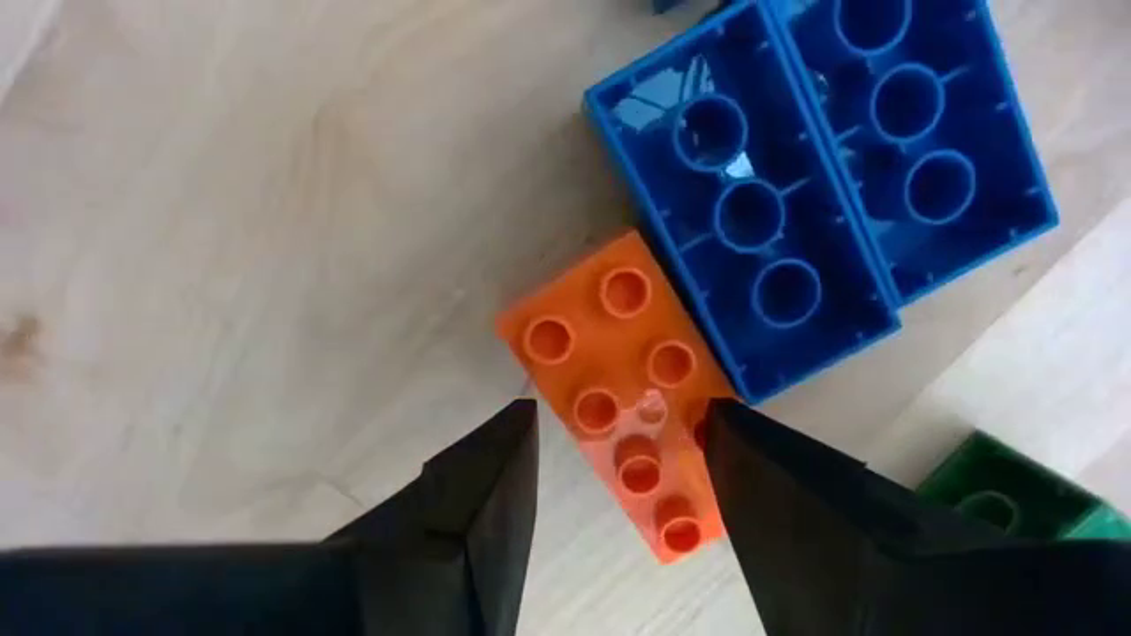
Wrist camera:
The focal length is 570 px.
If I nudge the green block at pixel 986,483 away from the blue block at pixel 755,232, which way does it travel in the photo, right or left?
right
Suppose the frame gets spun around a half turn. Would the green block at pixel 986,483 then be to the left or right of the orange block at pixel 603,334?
left
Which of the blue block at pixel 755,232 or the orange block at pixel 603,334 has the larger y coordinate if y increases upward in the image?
the blue block
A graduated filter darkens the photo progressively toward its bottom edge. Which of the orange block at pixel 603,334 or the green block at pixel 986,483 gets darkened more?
the green block
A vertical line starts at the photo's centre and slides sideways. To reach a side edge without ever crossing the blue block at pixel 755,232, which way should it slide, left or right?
left
